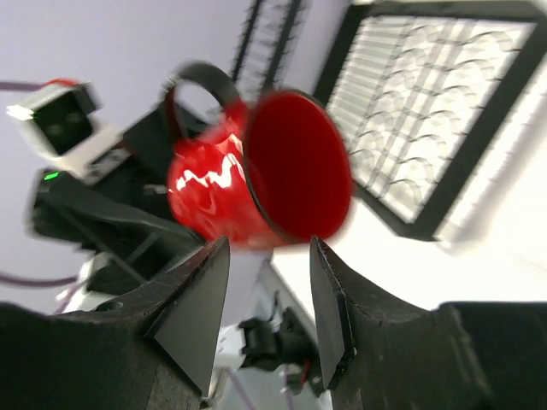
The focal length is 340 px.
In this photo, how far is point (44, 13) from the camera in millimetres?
595

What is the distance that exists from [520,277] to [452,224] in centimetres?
10.3

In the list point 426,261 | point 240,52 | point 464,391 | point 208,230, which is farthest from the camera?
point 240,52

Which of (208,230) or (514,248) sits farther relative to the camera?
(514,248)

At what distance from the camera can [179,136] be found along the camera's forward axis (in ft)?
0.923

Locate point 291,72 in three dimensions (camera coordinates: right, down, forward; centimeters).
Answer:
(2.4, -27.0, 68.9)

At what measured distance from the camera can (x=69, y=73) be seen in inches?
25.15

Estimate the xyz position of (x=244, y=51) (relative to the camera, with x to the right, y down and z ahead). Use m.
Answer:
(-0.066, -0.283, 0.623)

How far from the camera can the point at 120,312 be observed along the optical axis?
0.069 m

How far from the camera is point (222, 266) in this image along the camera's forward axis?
0.133 metres

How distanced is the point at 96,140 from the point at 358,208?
45.7cm

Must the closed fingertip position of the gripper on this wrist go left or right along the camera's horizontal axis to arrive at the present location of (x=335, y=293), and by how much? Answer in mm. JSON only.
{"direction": "right", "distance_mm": 19}

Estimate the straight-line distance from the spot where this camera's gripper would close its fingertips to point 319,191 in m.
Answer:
0.080

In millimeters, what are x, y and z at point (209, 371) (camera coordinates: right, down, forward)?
(-24, 57, 112)

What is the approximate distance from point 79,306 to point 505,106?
1.716ft

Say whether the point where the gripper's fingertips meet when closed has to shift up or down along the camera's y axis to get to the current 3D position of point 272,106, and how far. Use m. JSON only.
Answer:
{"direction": "up", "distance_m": 0.074}

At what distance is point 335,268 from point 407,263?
1.429 feet

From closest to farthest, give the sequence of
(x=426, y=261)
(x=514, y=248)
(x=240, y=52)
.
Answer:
(x=514, y=248)
(x=426, y=261)
(x=240, y=52)

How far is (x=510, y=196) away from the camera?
380 millimetres

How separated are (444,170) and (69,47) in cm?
68.3

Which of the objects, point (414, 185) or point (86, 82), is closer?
point (414, 185)

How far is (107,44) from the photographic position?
2.119 ft

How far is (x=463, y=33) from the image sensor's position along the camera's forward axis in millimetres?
453

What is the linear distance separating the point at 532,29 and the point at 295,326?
630mm

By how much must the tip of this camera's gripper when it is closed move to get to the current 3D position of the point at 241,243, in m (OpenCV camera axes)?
(-0.016, 0.004, 0.034)

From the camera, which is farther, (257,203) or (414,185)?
(414,185)

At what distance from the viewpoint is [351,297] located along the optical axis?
0.266ft
